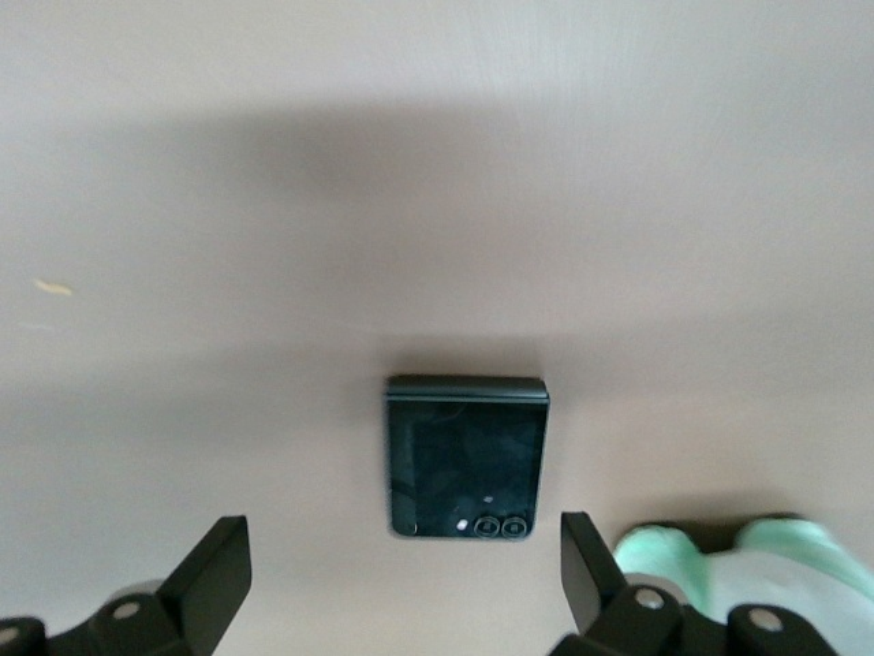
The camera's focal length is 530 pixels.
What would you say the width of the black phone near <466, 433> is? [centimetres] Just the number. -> 6.9
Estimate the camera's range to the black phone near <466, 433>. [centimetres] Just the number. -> 23.6
